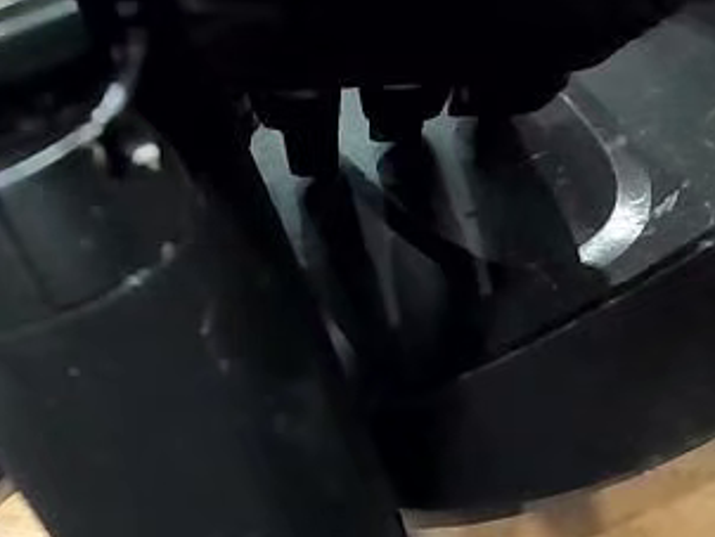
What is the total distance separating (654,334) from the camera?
0.08 meters

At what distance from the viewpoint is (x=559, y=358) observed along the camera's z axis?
79 mm

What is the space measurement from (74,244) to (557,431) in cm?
5.8

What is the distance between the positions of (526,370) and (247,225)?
1.46 inches

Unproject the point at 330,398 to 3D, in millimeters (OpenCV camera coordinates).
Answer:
(-3, 13, 70)

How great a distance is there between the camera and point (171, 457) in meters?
0.06

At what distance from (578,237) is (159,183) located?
0.07m

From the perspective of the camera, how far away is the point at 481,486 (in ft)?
0.28

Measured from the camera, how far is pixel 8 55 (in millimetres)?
52

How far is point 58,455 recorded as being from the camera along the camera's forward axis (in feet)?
0.19

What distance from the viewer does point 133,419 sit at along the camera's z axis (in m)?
0.06

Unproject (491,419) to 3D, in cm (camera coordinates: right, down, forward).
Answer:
(1.6, 1.8, 8.3)

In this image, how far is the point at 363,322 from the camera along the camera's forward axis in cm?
10.9

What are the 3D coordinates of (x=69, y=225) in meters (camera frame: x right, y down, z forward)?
(-0.021, -0.003, 0.051)

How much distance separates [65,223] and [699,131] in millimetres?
105

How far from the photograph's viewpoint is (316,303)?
7.1cm

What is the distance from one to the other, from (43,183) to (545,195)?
8.9cm

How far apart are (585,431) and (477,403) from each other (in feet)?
0.04
